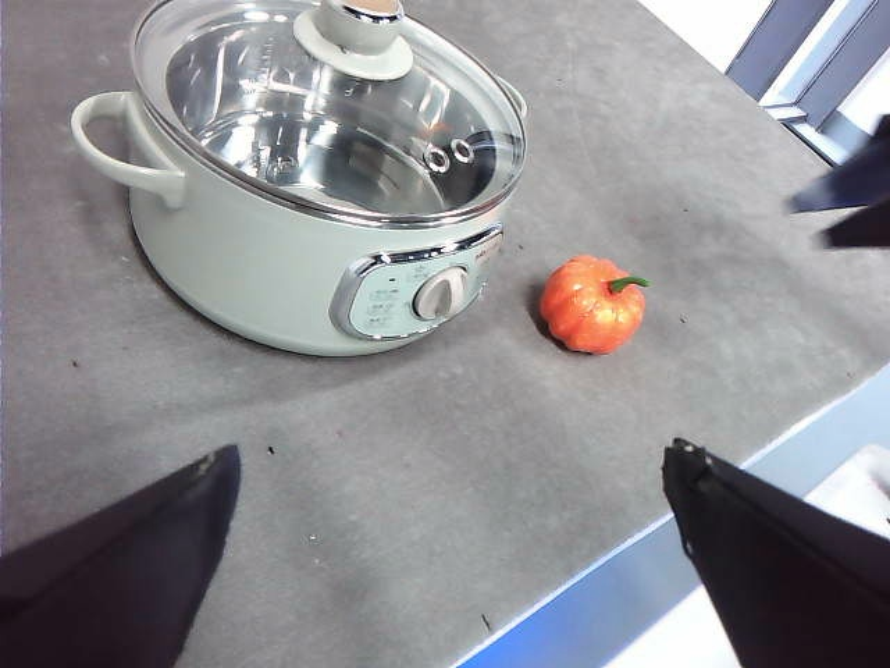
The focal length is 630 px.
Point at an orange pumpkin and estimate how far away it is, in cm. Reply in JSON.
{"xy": [591, 302], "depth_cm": 48.2}
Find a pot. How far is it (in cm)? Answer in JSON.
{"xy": [344, 219], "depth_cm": 32.2}
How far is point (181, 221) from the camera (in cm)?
35.3
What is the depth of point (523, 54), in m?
0.83
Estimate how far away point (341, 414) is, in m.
0.41
